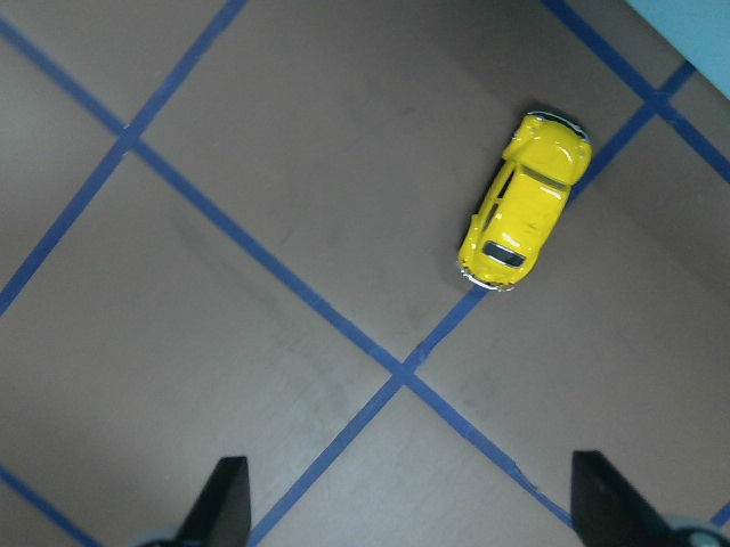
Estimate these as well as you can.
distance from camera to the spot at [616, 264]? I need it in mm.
348

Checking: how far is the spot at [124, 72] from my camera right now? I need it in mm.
335

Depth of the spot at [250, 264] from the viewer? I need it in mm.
350

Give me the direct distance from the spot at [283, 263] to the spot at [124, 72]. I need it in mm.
158

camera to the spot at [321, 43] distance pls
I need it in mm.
330

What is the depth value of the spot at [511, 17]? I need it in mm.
327

